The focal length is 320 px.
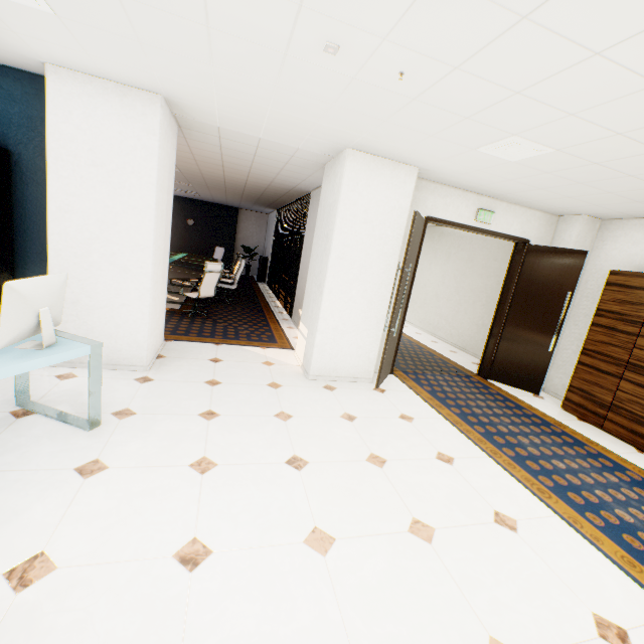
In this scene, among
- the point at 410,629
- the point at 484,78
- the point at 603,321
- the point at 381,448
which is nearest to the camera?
the point at 410,629

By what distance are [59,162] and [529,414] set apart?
21.2 feet

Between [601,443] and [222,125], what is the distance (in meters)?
6.15

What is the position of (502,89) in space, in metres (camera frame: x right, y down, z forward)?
(1.20, -1.55, 2.14)

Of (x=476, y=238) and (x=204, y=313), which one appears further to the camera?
(x=476, y=238)

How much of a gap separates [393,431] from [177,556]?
2355 mm

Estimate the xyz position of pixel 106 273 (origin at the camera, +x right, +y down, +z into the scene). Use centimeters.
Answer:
(-237, -54, 354)

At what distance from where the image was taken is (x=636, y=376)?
4.20 m

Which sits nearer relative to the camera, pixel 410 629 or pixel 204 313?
pixel 410 629

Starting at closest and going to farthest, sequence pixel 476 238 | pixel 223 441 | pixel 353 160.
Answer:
pixel 223 441, pixel 353 160, pixel 476 238

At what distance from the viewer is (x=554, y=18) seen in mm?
1518

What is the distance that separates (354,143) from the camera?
3.67 meters

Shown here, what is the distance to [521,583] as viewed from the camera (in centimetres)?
199

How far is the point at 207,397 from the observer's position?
3529mm

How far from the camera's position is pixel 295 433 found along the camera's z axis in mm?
3156

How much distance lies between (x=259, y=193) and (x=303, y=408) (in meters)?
7.23

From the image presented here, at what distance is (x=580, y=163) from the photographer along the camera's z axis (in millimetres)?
3127

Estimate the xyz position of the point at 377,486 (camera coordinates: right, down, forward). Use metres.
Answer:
(0.45, 1.34, 2.61)

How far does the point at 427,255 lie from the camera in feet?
31.6

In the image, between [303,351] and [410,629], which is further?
[303,351]

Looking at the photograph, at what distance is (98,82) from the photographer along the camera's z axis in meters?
3.11

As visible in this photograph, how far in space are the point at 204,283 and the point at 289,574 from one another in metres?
5.49

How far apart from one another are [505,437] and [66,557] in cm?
410
